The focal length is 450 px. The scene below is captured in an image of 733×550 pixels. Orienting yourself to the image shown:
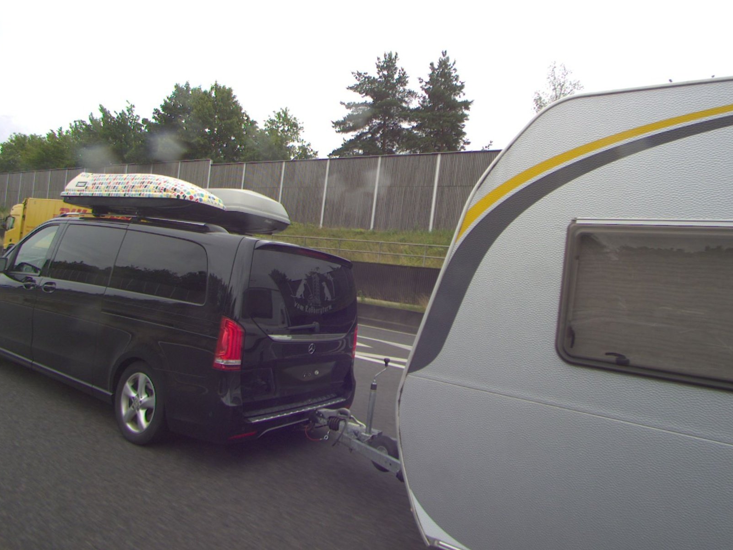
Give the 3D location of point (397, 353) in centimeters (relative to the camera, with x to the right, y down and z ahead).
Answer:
(22, 51, 308)

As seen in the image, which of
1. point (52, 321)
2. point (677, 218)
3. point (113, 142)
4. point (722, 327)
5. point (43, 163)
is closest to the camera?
point (722, 327)

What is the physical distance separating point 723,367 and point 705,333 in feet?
0.41

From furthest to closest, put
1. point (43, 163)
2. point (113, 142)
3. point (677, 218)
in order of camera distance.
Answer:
point (43, 163)
point (113, 142)
point (677, 218)

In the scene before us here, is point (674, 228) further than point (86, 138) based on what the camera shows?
No

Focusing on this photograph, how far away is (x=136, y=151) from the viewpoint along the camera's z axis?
39712 millimetres

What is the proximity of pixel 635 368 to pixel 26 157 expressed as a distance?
68.8 meters

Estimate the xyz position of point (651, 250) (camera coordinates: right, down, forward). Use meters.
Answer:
(1.07, -0.09, 1.70)

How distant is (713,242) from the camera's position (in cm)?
167

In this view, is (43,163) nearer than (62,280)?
No

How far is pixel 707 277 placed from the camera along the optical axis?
1.64 meters

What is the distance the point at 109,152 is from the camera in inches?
1757

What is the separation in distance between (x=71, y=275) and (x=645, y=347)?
498cm

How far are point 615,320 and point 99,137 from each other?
52746 millimetres

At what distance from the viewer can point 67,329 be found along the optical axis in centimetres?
429

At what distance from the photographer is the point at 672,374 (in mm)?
1675

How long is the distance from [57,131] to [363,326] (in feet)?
226

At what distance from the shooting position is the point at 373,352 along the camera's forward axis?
2.89 meters

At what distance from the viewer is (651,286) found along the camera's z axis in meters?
1.74

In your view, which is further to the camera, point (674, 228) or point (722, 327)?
point (674, 228)

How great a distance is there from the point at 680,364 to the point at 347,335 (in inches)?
67.0

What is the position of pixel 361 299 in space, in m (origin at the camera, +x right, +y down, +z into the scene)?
(-0.03, 0.15, 2.78)

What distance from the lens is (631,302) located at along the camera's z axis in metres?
1.74
